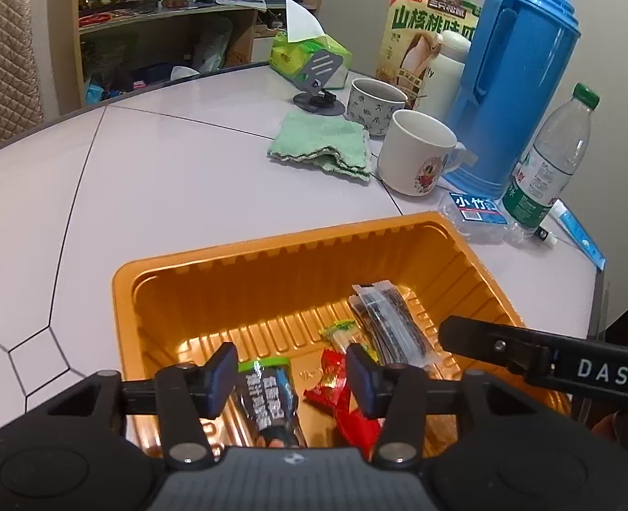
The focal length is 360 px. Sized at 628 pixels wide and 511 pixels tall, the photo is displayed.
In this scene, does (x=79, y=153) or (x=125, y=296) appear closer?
(x=125, y=296)

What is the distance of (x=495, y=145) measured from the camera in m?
0.42

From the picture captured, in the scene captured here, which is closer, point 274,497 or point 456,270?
point 274,497

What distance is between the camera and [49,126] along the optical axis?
1.296 feet

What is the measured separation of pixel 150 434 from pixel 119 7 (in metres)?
1.08

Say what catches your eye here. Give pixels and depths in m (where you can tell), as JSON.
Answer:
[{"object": "water bottle", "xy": [545, 165]}, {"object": "orange tray", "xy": [207, 272], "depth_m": 0.226}, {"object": "blue flask", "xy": [513, 80], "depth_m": 0.357}, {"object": "green cloth", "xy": [321, 149], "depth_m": 0.408}, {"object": "white table", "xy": [159, 161], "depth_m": 0.384}]

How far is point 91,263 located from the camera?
0.27 m

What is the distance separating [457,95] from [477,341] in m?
0.41

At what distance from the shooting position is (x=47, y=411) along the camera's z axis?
61 mm

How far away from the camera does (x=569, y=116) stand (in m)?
0.30

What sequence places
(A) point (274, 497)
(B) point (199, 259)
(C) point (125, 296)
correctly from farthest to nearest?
(B) point (199, 259) > (C) point (125, 296) > (A) point (274, 497)

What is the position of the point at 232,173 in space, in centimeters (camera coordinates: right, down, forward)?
(-9.2, -9.4, 39.5)

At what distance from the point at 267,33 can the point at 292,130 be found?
0.89 meters

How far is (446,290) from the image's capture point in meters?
0.30

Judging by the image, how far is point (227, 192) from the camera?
1.219 ft

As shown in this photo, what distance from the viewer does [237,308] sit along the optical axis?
0.838 feet

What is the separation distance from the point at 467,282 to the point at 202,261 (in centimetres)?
21.0

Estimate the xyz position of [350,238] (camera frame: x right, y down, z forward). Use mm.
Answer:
(27, -12, 267)
